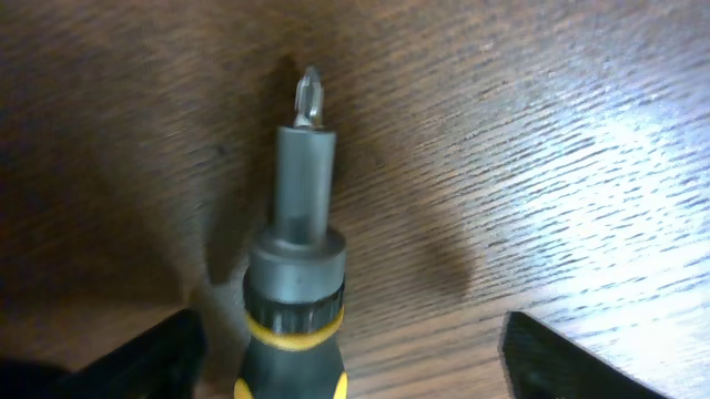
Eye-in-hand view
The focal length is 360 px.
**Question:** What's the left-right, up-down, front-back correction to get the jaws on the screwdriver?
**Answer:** Head 1.2 cm to the left, 2.4 cm up and 1.0 cm back.

